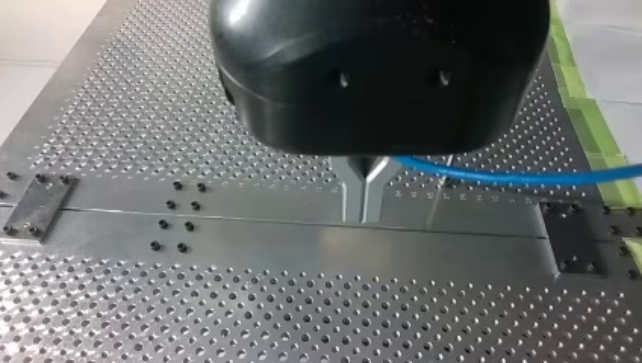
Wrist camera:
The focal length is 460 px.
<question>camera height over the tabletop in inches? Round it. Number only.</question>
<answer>17</answer>
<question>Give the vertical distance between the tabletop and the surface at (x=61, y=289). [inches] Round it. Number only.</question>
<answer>0</answer>
